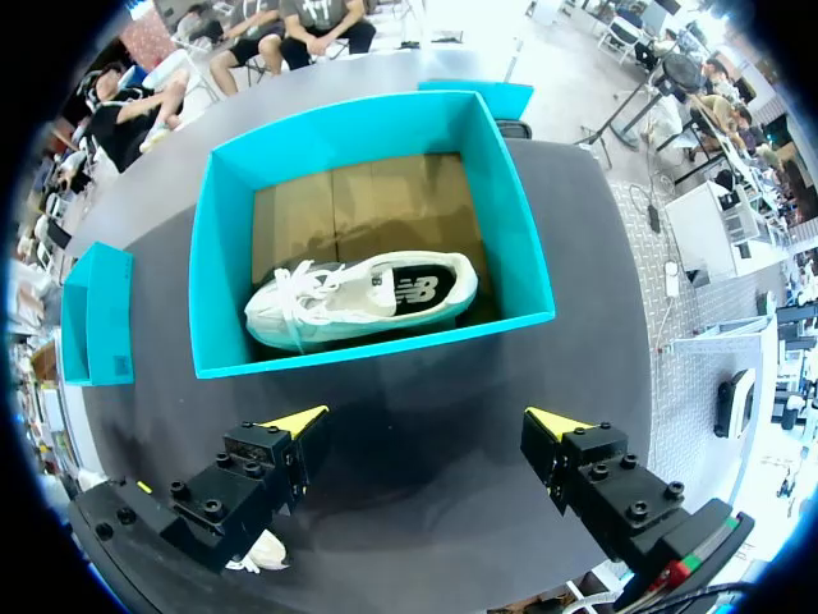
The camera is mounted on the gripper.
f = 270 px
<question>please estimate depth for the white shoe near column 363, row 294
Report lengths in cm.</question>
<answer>Approx. 26.2cm</answer>
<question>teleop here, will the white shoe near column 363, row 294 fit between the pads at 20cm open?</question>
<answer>Yes</answer>
